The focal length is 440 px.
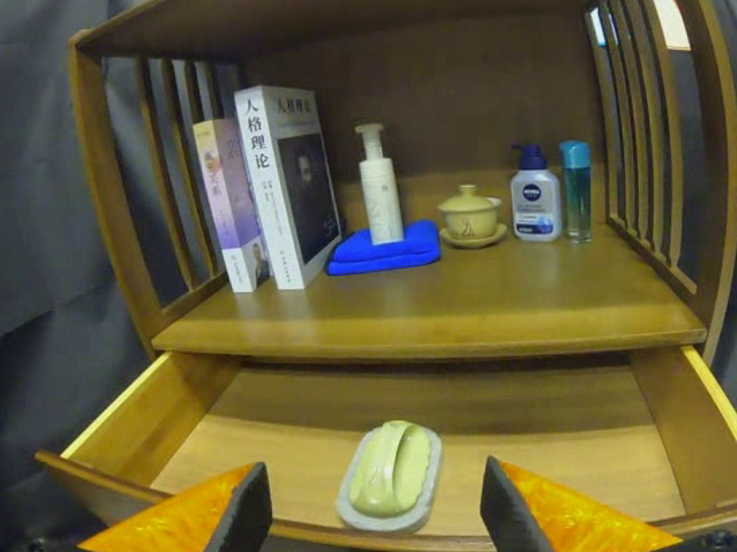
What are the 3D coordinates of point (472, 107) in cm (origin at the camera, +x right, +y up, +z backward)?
(14.6, 28.0, -57.9)

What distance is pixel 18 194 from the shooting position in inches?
28.00

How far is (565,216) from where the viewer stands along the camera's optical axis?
0.53 meters

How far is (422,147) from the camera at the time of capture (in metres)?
0.62

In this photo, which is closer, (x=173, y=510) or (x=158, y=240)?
(x=173, y=510)

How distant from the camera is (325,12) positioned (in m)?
0.45

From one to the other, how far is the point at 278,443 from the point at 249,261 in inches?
9.75

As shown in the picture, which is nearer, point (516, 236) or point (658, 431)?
point (658, 431)

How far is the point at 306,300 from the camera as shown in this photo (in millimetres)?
466

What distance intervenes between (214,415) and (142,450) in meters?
0.12

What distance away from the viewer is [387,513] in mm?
276

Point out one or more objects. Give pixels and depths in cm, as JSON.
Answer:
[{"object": "folded blue cloth", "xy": [396, 255], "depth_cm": 52.1}, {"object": "white-and-blue pump bottle", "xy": [535, 194], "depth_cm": 51.3}, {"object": "white pump bottle", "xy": [380, 185], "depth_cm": 55.3}, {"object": "countertop", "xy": [452, 311], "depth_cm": 38.2}, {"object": "saucer", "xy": [473, 241], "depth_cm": 53.6}, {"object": "green cleaning brush", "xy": [391, 474], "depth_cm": 30.1}]

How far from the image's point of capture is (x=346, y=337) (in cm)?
36.8

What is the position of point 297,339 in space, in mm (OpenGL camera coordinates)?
(-62, -63, -378)

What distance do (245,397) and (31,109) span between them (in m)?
0.90

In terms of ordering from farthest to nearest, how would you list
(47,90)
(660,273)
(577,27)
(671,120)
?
(47,90), (577,27), (660,273), (671,120)

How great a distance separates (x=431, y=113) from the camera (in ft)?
1.96

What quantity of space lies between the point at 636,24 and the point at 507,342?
39.5 cm
